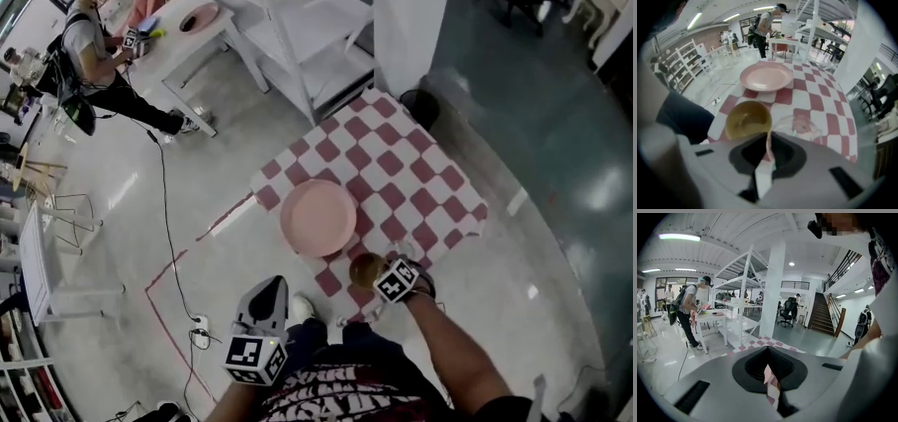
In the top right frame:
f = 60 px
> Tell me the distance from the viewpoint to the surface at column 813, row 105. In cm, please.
20.3cm.
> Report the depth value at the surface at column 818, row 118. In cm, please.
17.4cm.
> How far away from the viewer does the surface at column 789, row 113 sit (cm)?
19.0cm.
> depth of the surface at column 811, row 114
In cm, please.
18.4cm.
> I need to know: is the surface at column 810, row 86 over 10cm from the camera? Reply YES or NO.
YES.
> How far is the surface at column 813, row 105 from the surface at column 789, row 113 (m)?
0.104m.
